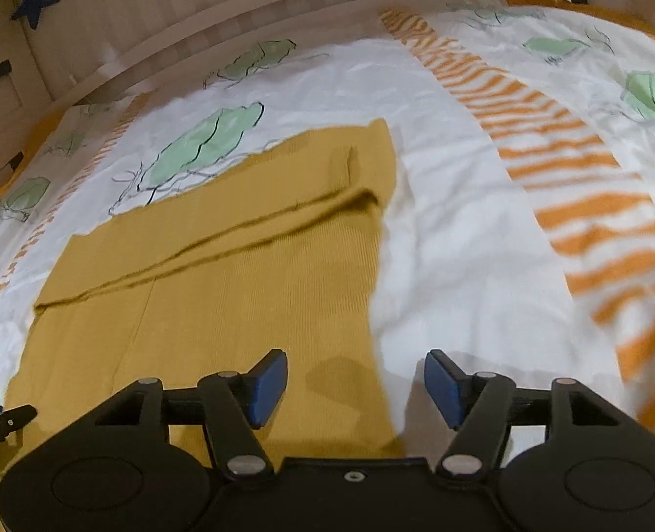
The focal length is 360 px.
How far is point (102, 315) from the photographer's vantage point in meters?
0.284

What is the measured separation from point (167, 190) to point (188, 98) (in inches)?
21.41

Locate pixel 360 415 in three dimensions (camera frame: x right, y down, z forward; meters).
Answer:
(0.013, 0.064, 0.147)

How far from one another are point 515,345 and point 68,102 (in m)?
1.631

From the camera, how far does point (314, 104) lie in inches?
18.81

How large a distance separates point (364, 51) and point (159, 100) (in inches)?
25.18

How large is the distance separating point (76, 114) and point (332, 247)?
1.315 metres

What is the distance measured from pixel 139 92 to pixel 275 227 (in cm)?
118.3

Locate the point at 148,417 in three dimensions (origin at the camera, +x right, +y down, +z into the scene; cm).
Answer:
(-4.1, 3.3, 7.0)

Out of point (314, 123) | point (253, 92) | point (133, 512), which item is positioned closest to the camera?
point (133, 512)

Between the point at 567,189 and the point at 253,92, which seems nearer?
the point at 567,189

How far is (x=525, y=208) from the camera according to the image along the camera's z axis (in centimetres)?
21.0

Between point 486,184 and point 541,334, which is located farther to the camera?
point 486,184

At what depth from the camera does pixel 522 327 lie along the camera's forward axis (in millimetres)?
151

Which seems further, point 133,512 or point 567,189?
point 567,189

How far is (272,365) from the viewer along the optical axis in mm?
120

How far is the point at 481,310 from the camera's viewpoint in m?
0.166

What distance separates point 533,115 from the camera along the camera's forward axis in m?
0.291

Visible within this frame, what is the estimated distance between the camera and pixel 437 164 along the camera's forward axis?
277 millimetres

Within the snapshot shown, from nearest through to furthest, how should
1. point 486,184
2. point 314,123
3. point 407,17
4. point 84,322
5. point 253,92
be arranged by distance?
point 486,184 < point 84,322 < point 314,123 < point 253,92 < point 407,17

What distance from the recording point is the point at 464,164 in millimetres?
267

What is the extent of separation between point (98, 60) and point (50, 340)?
1.299m

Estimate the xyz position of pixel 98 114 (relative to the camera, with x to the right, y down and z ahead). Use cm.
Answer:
(-80.5, -52.6, 101.1)
